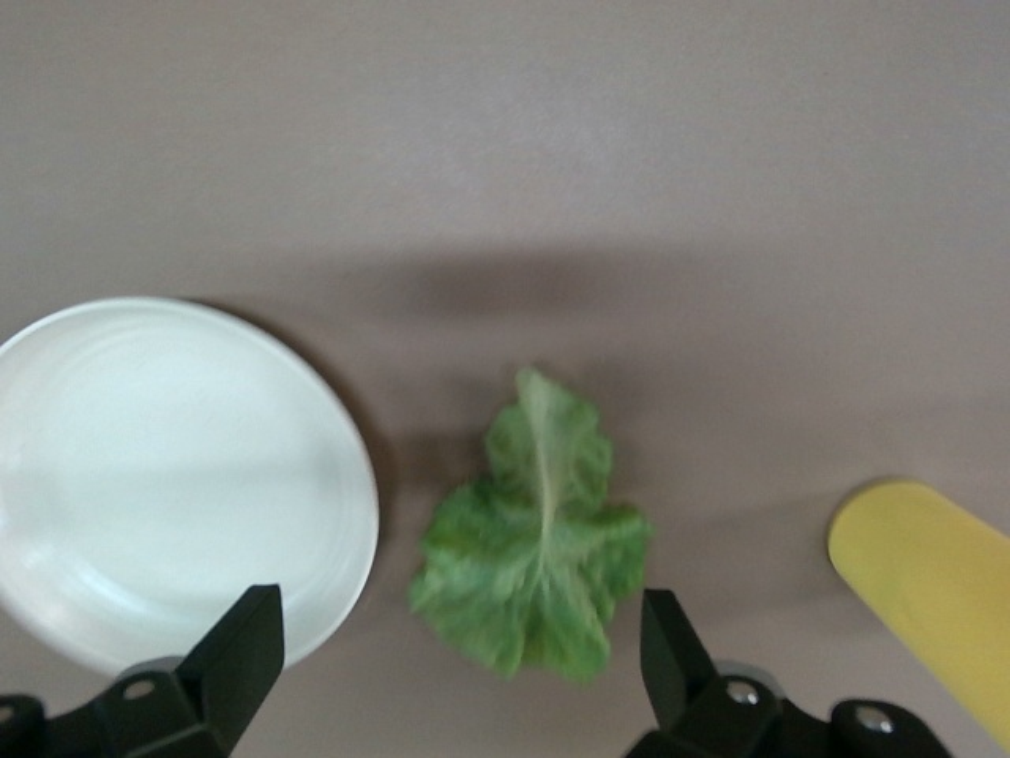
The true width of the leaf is 10 cm.
